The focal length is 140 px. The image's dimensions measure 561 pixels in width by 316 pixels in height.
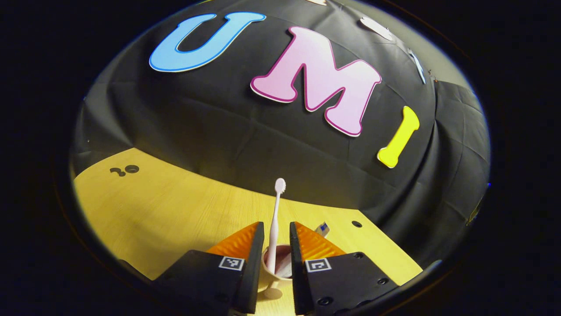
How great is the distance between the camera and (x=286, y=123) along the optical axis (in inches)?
13.65

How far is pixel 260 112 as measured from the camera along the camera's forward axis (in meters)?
0.325

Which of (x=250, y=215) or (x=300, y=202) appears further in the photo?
(x=300, y=202)

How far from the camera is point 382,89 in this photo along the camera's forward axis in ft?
1.076

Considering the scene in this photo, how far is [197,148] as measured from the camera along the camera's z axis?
35.0 centimetres

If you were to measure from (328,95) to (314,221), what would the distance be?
41.8 cm

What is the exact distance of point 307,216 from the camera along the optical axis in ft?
1.340

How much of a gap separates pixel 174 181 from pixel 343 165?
52.5 centimetres

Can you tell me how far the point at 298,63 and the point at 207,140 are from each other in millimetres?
333

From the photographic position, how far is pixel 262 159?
15.38 inches

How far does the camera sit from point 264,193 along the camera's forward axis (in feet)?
1.496

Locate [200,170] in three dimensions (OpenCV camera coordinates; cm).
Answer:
(-25.2, 3.4, 39.1)

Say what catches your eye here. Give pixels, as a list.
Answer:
- cup (271, 274)
- toothbrush (275, 219)

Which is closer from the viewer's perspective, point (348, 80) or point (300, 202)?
point (348, 80)

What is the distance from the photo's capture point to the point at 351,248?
0.286 metres

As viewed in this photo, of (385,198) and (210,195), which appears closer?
(210,195)

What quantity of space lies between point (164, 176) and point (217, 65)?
14.63 inches

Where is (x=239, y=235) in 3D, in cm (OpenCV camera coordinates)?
(-3.7, 7.5, 10.6)
